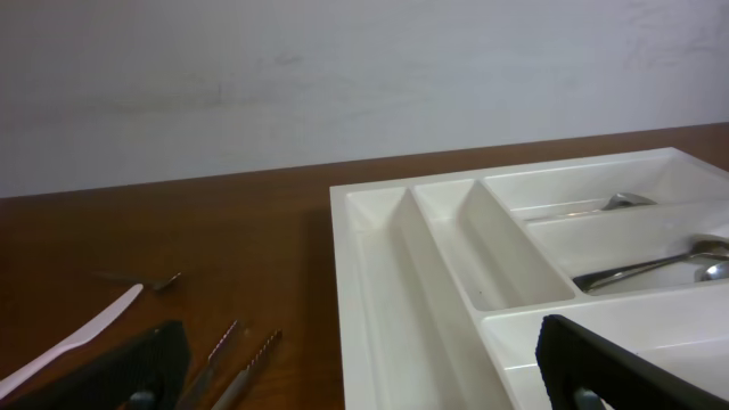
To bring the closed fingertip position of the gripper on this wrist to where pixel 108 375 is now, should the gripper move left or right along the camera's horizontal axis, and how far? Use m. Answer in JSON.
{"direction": "left", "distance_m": 0.046}

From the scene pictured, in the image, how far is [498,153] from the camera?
0.612m

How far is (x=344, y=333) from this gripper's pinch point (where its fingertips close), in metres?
0.164

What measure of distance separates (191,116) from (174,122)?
1.11 inches

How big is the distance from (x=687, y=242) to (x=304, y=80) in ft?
1.683

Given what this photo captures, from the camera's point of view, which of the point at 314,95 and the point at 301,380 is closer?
the point at 301,380

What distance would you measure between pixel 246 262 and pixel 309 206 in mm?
126

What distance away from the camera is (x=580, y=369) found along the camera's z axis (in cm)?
7.8

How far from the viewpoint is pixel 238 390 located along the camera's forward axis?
27.1 centimetres

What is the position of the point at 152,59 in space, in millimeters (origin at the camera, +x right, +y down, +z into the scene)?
(-306, -210, 524)

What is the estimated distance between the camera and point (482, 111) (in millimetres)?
610

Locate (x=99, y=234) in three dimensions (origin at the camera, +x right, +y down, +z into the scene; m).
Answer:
(-0.347, 0.036, 0.477)

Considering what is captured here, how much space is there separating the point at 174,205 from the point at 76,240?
12.2cm

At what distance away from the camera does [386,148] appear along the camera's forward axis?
62.4cm

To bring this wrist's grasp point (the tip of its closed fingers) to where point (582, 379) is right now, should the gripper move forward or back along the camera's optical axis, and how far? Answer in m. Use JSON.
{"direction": "back", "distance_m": 0.018}

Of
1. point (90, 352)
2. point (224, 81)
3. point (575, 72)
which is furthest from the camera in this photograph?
point (575, 72)

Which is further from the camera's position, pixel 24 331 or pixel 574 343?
pixel 24 331

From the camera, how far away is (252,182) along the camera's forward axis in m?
0.578

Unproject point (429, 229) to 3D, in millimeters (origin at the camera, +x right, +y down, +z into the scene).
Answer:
(59, 22, 345)

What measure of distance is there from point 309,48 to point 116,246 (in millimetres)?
370

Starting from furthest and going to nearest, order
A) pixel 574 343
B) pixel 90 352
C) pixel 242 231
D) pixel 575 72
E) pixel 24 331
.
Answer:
pixel 575 72 → pixel 242 231 → pixel 24 331 → pixel 90 352 → pixel 574 343

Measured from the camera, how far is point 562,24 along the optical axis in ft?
1.842

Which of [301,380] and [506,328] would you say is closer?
[506,328]

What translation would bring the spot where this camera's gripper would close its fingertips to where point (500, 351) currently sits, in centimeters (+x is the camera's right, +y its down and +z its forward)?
(9.7, 7.0, 16.8)

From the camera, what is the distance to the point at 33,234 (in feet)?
1.602

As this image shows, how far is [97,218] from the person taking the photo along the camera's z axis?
0.517 meters

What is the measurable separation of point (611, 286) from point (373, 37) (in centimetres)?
43.9
